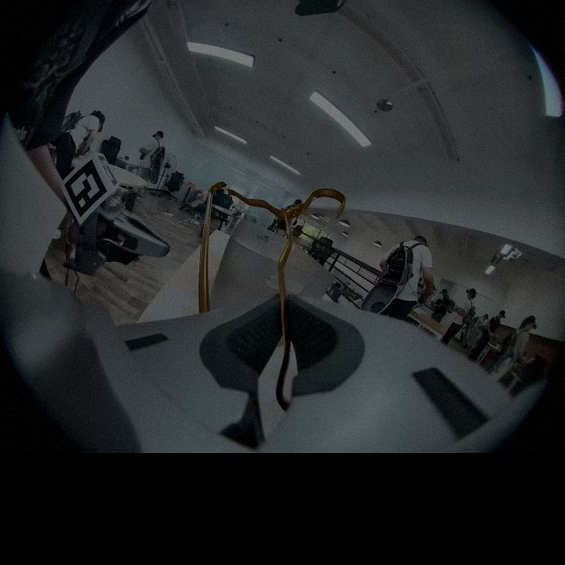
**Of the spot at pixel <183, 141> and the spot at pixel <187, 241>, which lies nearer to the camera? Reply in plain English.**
The spot at pixel <187, 241> is closer to the camera.

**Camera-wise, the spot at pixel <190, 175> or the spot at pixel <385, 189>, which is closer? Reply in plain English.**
The spot at pixel <385, 189> is nearer.

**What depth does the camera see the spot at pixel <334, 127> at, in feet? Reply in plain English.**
10.1 ft.

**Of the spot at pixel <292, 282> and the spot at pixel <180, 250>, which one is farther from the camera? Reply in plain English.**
My answer is the spot at pixel <180, 250>.

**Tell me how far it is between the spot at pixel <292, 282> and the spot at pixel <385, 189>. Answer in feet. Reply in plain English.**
Best guess: 12.5 ft.

